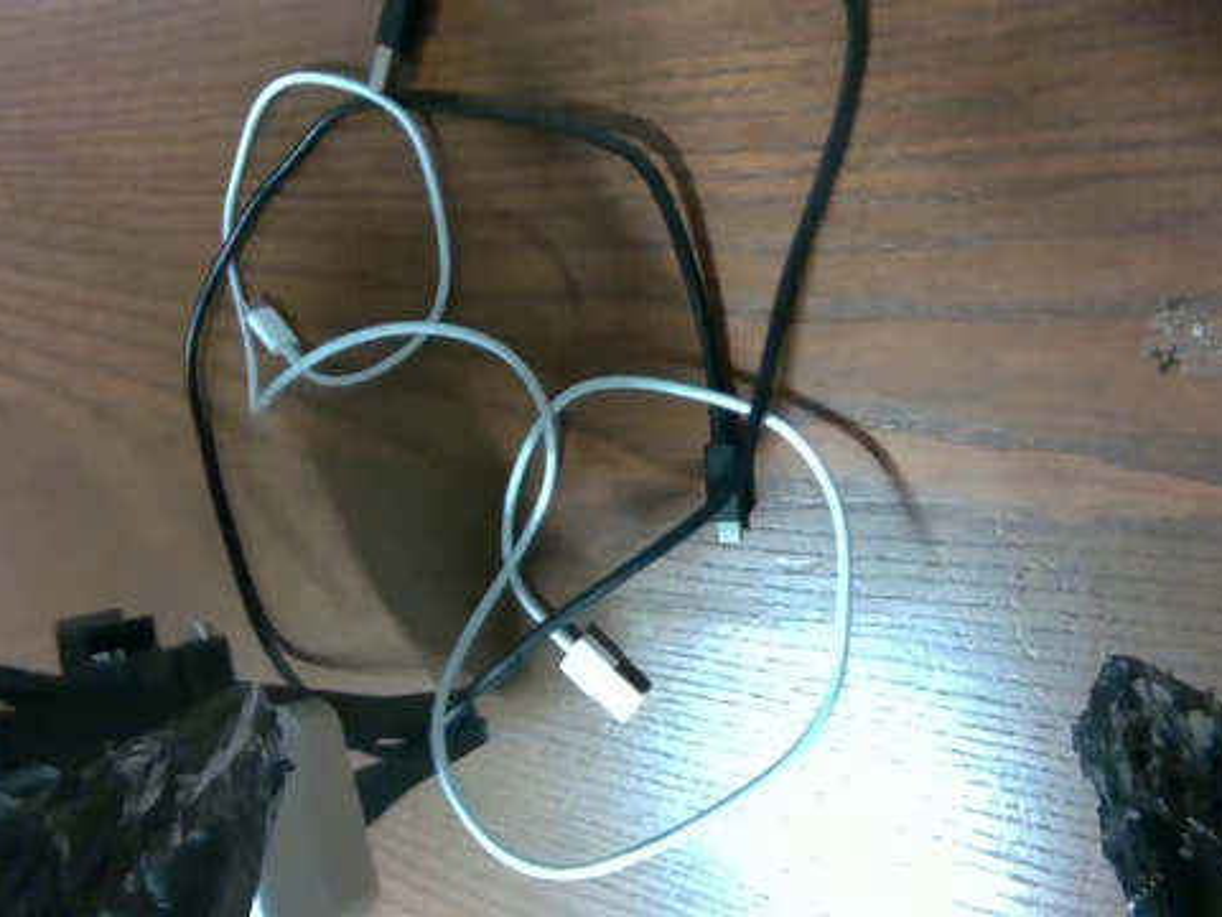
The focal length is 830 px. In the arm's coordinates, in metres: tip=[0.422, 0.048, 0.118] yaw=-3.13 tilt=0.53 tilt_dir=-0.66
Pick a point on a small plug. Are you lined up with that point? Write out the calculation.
Small plug: at (596, 666)
Going straight down, the gripper lands at: (872, 542)
Offset right in the picture ≈ -0.081 m
Offset up in the picture ≈ -0.045 m
Picture right, in the arm's axes = (cos(yaw), sin(yaw)) = (cos(-3.13), sin(-3.13)) = (-1.000, -0.012)
Picture up, in the arm's axes = (-sin(yaw), cos(yaw)) = (0.012, -1.000)
Move = offset right * picture right + offset up * picture up = -0.081 * (-1.000, -0.012) + (-0.045) * (0.012, -1.000) = (0.080, 0.046) m
New position = tip + move = (0.422, 0.048) + (0.080, 0.046) = (0.502, 0.094) m
Length of the move = sqrt(0.080^2 + 0.046^2) = 0.092 m
Lined up (within 0.02 m)? 0.092 >= 0.02, so no
